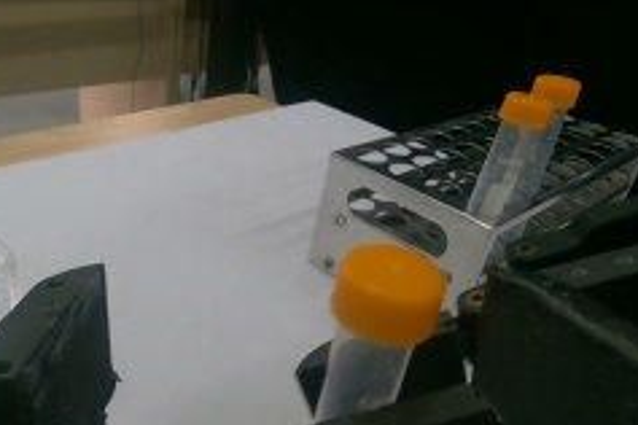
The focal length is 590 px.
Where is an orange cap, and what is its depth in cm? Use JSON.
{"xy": [391, 286], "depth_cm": 11.0}
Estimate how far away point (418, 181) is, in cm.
30.9
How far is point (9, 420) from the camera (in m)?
0.07
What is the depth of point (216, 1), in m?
1.48
